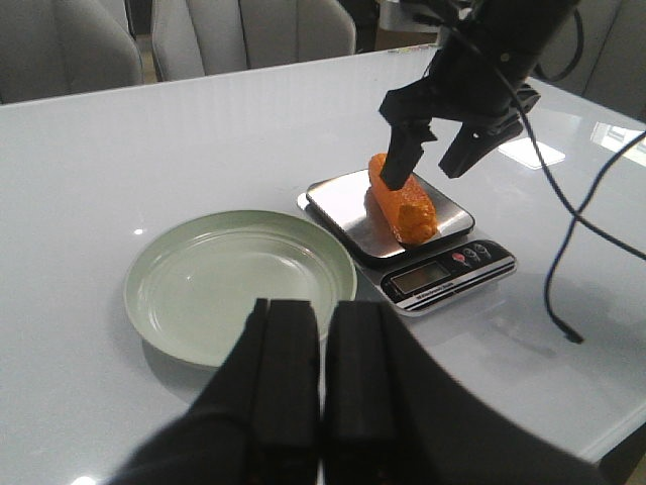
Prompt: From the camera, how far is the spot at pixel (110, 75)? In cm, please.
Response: Roughly 99.8 centimetres

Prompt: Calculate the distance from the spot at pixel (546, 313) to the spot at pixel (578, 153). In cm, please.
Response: Roughly 36.3 centimetres

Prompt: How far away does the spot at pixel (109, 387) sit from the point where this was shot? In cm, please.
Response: Roughly 36.8 centimetres

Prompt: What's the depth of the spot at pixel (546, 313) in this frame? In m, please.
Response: Roughly 0.456 metres

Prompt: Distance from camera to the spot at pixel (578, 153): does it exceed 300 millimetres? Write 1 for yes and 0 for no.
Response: 1

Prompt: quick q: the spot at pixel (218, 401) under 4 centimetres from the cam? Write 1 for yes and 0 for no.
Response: 0

